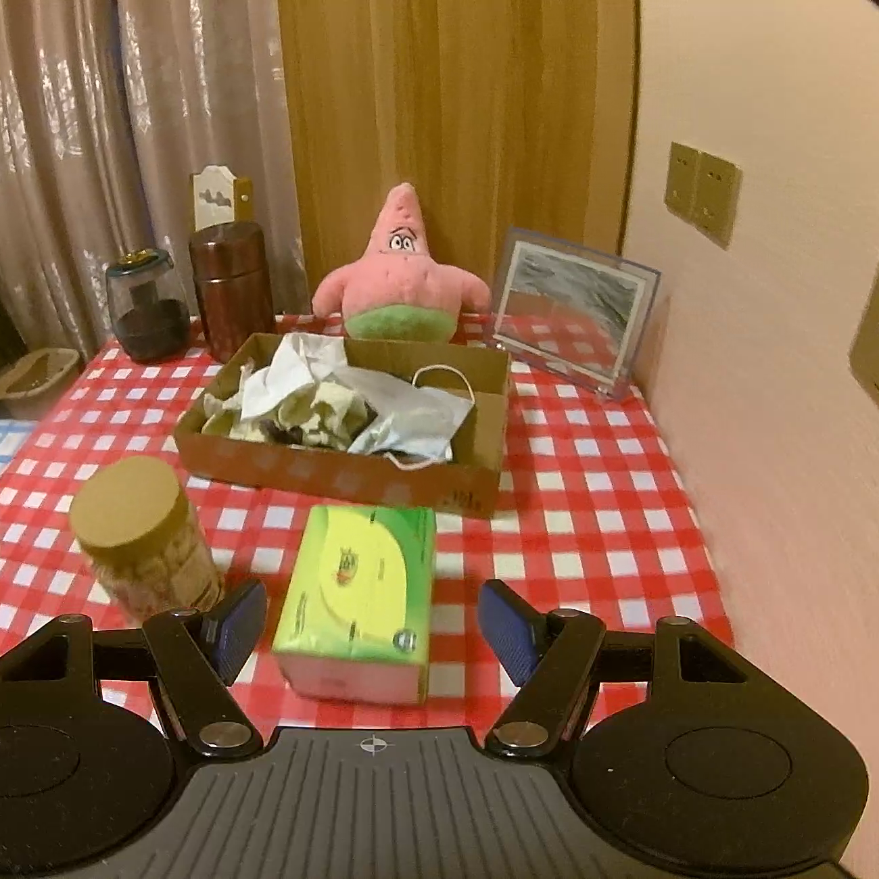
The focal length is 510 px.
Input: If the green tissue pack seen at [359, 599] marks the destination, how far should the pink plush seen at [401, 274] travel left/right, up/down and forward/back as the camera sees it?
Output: 4.6 centimetres left / 33.6 centimetres down / 29.9 centimetres back.
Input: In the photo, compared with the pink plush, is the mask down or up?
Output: Down.
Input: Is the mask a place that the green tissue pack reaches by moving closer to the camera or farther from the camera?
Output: Farther.
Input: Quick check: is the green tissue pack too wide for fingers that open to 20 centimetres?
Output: Nope.
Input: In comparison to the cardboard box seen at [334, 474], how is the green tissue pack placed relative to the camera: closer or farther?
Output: Closer.
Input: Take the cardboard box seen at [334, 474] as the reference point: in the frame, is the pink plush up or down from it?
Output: Up.
